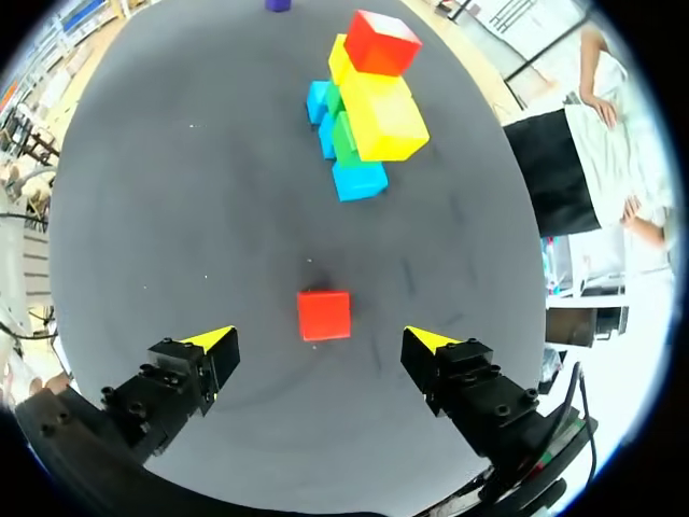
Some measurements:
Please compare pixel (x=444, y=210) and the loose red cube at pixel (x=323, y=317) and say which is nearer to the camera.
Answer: the loose red cube at pixel (x=323, y=317)
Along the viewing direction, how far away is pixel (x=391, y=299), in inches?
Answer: 7.1 in
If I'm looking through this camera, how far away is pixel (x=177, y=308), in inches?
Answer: 5.6 in
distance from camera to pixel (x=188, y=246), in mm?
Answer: 150 mm
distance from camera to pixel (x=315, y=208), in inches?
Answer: 6.9 in
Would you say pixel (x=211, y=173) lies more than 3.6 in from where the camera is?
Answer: yes
